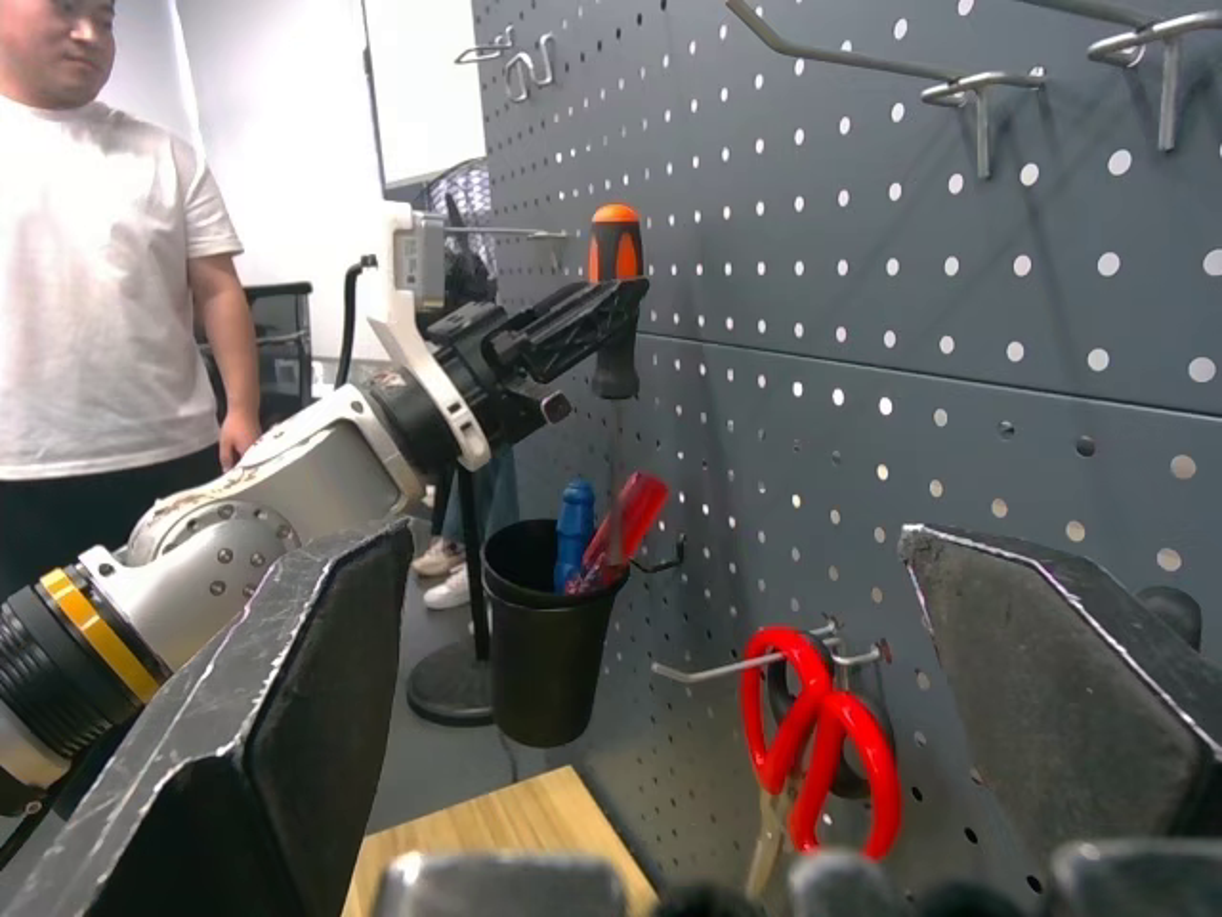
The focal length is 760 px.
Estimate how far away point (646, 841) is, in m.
0.563
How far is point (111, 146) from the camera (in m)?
1.047
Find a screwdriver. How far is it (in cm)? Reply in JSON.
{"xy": [615, 247], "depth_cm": 38.0}
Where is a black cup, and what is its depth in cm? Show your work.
Location: (539, 650)
Opposite edges: (491, 634), (606, 634)
Size in the image = 606 - 491 = 115 px
Real size ≈ 6.3 cm
Distance = focal length · real size / size in the image = 760 · 6.3 / 115 = 41.6 cm
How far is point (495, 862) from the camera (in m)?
0.050
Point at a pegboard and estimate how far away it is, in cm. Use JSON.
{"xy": [917, 344], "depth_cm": 25.6}
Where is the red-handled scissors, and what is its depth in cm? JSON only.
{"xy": [820, 738], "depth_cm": 29.6}
